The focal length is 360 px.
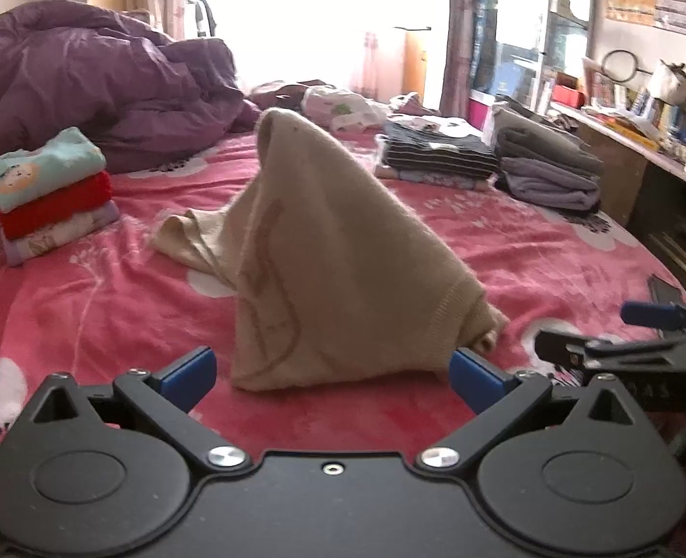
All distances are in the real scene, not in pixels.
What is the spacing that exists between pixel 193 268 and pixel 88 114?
517mm

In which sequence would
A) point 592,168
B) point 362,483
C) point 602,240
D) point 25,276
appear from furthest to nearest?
point 592,168, point 602,240, point 25,276, point 362,483

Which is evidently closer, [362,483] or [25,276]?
[362,483]

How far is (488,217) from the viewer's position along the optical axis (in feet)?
1.780

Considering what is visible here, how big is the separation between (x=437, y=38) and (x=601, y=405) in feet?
8.568

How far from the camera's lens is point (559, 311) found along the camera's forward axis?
383mm

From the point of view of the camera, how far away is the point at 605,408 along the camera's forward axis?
0.247ft

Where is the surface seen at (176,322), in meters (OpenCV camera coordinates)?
(-0.169, 0.046, 0.342)

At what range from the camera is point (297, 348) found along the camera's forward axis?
0.295 metres

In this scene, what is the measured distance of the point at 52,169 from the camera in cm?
36.8

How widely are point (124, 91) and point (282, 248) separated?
2.134 feet

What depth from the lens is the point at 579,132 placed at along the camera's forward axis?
1.108 metres

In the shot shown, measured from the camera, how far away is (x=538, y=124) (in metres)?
0.639

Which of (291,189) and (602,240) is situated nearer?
(291,189)

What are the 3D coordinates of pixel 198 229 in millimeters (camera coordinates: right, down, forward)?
(-187, -64, 441)

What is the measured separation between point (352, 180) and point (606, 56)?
1.986 meters

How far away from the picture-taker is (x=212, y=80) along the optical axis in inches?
29.96

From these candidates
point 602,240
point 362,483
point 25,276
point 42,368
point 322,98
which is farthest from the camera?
point 322,98

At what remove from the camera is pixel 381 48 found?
3069mm

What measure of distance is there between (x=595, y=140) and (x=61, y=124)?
161.0 centimetres

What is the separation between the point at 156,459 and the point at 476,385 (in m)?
0.104

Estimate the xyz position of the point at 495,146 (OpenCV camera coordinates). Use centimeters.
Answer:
(31.9, -27.2, 66.8)
